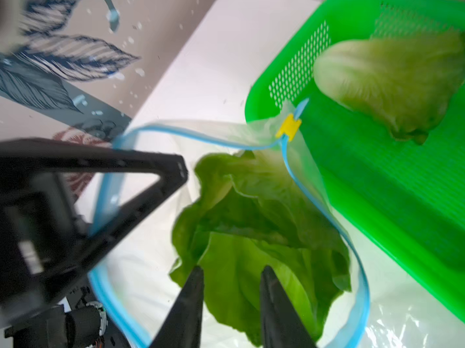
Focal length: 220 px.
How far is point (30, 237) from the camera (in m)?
0.087
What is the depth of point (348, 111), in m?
0.363
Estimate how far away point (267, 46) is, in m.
0.467
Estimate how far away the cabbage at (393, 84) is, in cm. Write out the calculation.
True size ≈ 12.3 cm
Opposite edges: (389, 38), (398, 139)
Size in pixels = √((398 − 389)² + (139 − 38)²) = 101 px
Distance = focal length × true size ÷ size in pixels = 220 × 12.3 ÷ 101 = 26.8 cm
